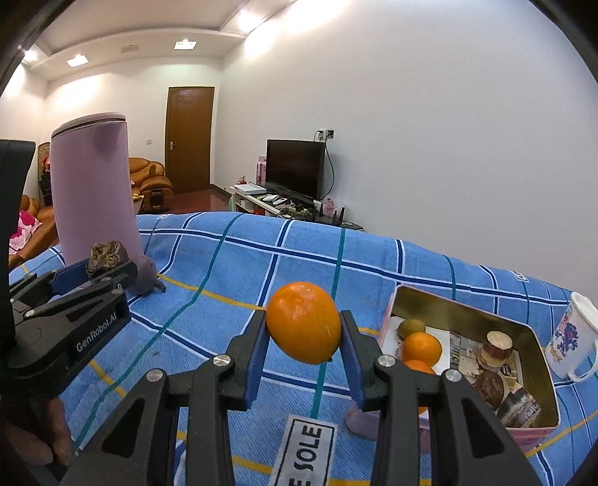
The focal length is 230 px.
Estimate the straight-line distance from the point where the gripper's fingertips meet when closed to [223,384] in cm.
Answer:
6.9

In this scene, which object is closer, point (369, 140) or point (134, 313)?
point (134, 313)

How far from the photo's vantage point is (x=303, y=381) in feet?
0.561

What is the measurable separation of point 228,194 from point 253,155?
41.78 inches

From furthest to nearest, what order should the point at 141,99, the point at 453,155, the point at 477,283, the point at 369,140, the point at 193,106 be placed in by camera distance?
1. the point at 193,106
2. the point at 141,99
3. the point at 369,140
4. the point at 453,155
5. the point at 477,283

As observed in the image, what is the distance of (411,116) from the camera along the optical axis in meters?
1.069

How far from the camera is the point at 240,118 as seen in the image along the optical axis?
2759mm

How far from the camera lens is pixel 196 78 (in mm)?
2948

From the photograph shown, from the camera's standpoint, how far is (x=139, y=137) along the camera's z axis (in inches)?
112.50

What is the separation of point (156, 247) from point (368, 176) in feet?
4.674

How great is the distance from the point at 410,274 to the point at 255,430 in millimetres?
242

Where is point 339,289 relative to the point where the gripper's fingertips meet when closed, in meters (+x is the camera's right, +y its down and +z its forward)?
(0.043, 0.001, 0.138)

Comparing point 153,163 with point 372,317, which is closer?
point 372,317

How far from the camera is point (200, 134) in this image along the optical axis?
3.557 m

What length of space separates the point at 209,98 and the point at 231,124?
1169mm

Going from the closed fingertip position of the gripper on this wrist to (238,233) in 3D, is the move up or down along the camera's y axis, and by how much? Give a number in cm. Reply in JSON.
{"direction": "up", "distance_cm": 7.0}

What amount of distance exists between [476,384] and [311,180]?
1.703 meters

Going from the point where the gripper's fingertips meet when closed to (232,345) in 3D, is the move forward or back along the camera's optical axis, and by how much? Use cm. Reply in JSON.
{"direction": "back", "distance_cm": 4.4}

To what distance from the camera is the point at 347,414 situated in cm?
14.3

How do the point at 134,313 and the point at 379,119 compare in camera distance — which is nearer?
the point at 134,313

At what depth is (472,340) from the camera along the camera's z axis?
0.210m

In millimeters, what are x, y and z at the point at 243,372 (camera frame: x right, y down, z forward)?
(-20, 40, 71)

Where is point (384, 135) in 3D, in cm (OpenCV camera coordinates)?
(53.2, -78.8, 126.4)

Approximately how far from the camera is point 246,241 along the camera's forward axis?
0.977ft

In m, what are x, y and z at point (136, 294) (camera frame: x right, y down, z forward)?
(-0.206, 0.045, 0.229)

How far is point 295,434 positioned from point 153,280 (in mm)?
232

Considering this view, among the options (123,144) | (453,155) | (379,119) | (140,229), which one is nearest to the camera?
(123,144)
